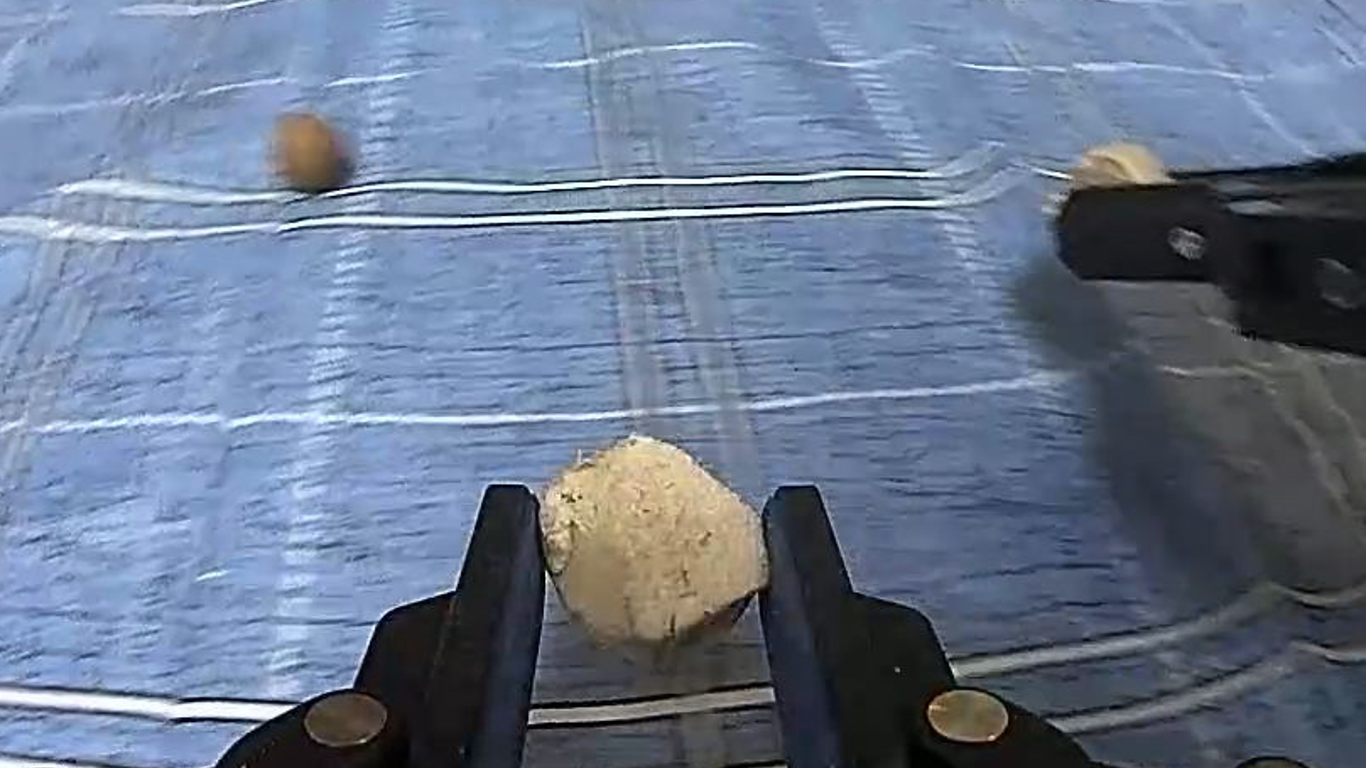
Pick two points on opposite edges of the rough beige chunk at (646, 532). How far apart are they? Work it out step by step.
Actual span: about 2.3 cm
Endpoints: (606, 452), (695, 630)
Span in pixels = sqrt((695 - 606)^2 + (630 - 452)^2) = 199 px
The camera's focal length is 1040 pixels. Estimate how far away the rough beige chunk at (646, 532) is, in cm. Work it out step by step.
Distance from the camera = focal length * actual span / span in pixels = 1040 * 2.3 / 199 = 12.0 cm
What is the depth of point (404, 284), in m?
0.248
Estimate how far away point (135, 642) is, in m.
0.165
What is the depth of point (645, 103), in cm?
31.8
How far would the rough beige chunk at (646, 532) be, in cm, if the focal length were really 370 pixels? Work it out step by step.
Distance from the camera = focal length * actual span / span in pixels = 370 * 2.3 / 199 = 4.3 cm
